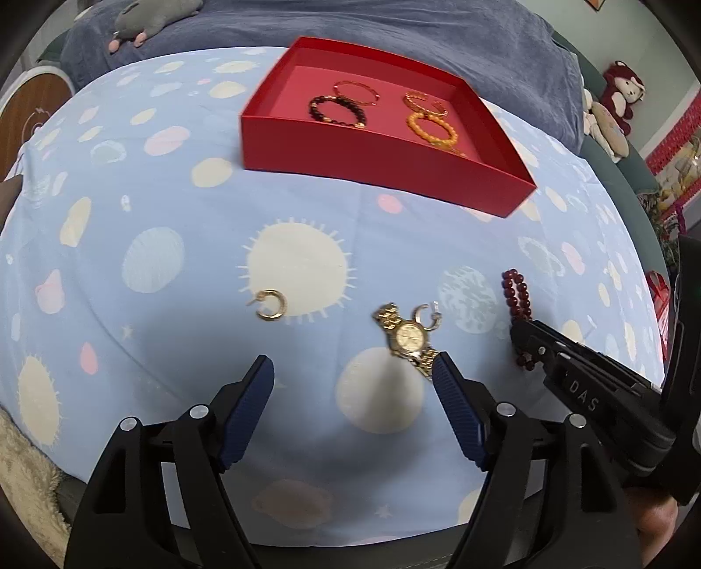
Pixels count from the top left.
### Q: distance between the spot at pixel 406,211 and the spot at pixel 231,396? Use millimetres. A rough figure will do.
168

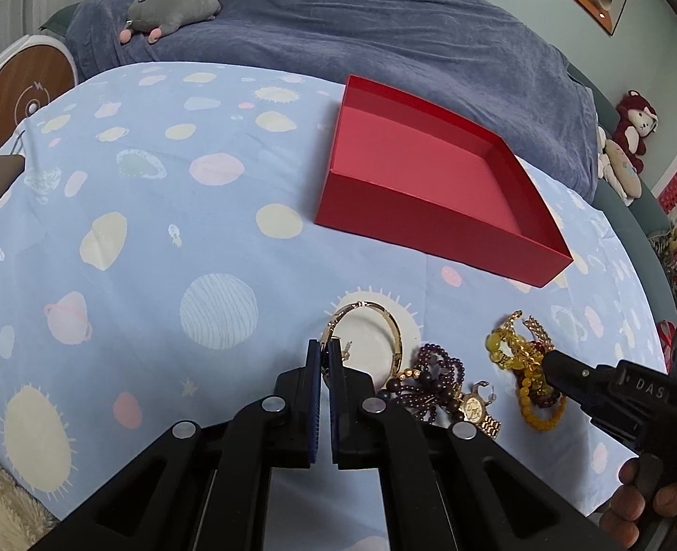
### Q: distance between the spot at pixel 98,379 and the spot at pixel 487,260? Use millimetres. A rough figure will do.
284

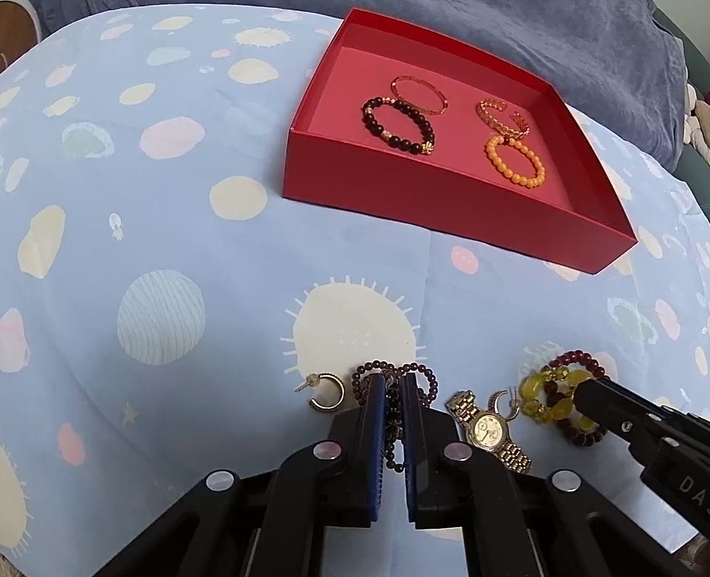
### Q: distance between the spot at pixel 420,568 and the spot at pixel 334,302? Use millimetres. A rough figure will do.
133

